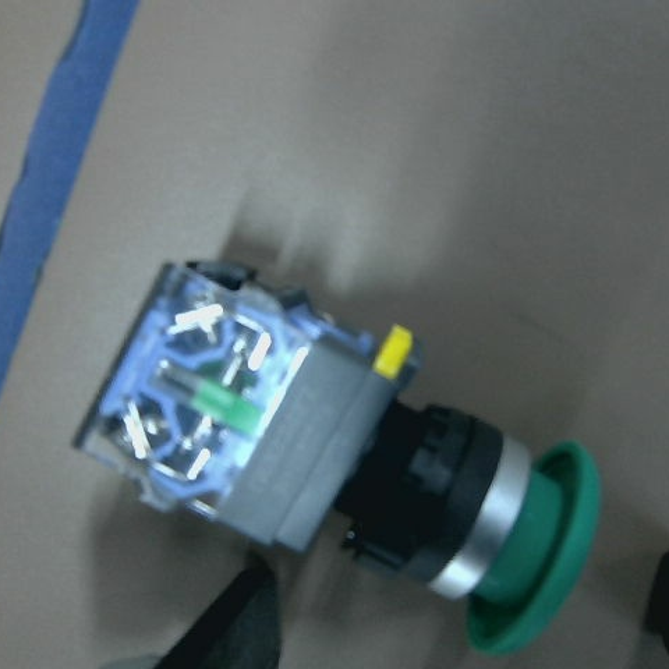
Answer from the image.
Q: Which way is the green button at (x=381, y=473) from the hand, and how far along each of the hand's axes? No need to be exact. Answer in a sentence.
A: Using the gripper's own axes, the move from the fingertips to the green button at (x=381, y=473) is 2 cm to the left, 4 cm up and 5 cm back.
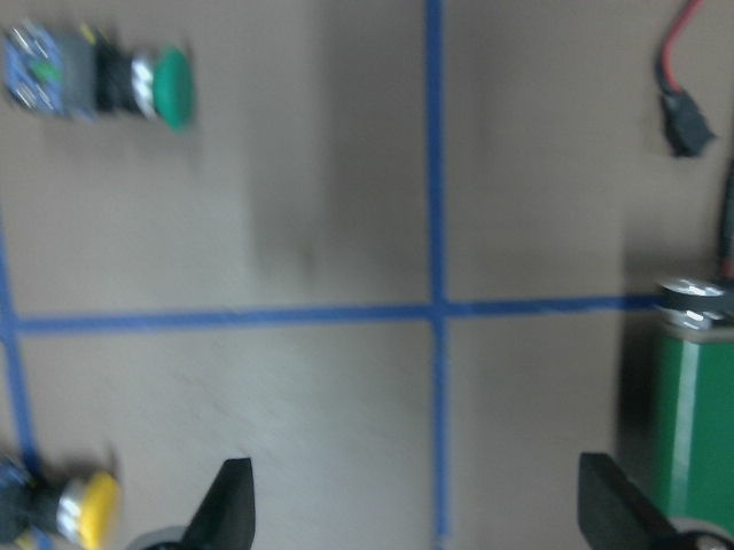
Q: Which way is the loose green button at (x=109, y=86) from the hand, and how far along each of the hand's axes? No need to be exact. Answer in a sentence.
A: Using the gripper's own axes, the move from the fingertips to the loose green button at (x=109, y=86) is 14 cm to the left, 14 cm up and 10 cm forward.
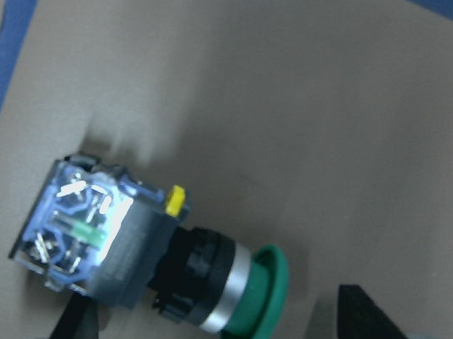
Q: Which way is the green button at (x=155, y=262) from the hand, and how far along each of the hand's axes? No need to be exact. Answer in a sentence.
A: Using the gripper's own axes, the move from the fingertips to the green button at (x=155, y=262) is 2 cm to the left, 3 cm up and 4 cm back.
